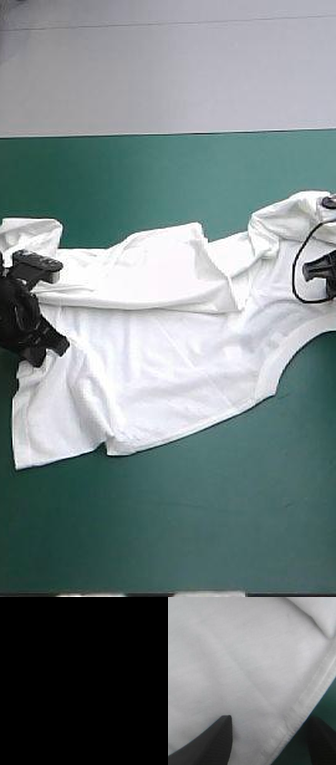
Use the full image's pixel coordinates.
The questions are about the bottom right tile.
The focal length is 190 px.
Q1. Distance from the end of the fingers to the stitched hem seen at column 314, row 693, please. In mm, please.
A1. 37 millimeters away.

